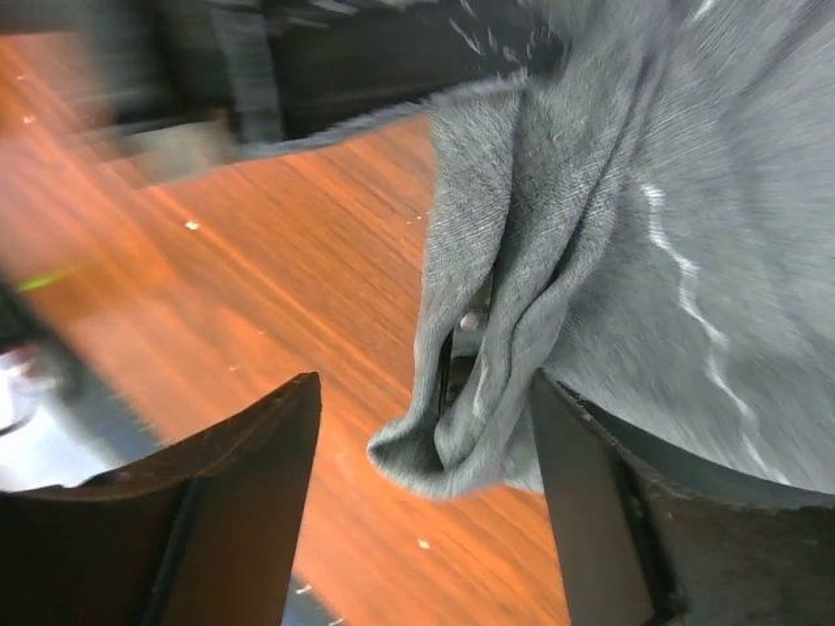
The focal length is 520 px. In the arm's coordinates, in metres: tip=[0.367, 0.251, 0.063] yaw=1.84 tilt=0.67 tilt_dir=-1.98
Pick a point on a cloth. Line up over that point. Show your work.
Cloth: pixel (639, 194)
Going straight down, the gripper lands at: (456, 353)
Offset right in the picture ≈ 0.042 m
Offset up in the picture ≈ 0.050 m
Picture right, in the arm's axes = (cos(yaw), sin(yaw)) = (cos(1.84), sin(1.84)) = (-0.266, 0.964)
Picture up, in the arm's axes = (-sin(yaw), cos(yaw)) = (-0.964, -0.266)
Move = offset right × picture right + offset up × picture up = 0.042 × (-0.266, 0.964) + 0.050 × (-0.964, -0.266) = (-0.059, 0.027) m
Goal = tip + move = (0.367, 0.251) + (-0.059, 0.027) = (0.308, 0.278) m
Distance to move = √((-0.059)² + 0.027²) = 0.065 m
Already lined up (within 0.02 m)? 0.065 ≥ 0.02, so no
